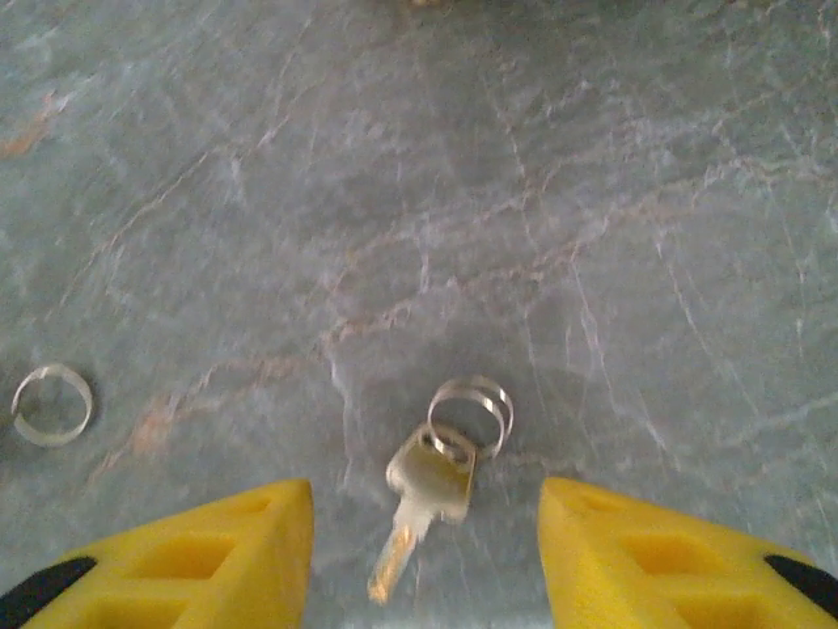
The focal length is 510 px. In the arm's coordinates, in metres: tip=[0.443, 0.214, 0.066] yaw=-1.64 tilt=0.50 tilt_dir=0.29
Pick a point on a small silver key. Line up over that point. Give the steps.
Small silver key: at (422, 478)
Where the gripper would land: (457, 443)
Offset right in the image ≈ -0.009 m
Offset up in the image ≈ -0.011 m
Image right, in the arm's axes = (cos(yaw), sin(yaw)) = (cos(-1.64), sin(-1.64)) = (-0.069, -0.998)
Image up, in the arm's axes = (-sin(yaw), cos(yaw)) = (0.998, -0.069)
Move = offset right · image right + offset up · image up = -0.009 · (-0.069, -0.998) + (-0.011) · (0.998, -0.069) = (-0.010, 0.010) m
Goal = tip + move = (0.443, 0.214) + (-0.010, 0.010) = (0.433, 0.224) m
Distance to move = √((-0.010)² + 0.010²) = 0.014 m
Lined up already (within 0.02 m)? 0.014 < 0.02, so yes
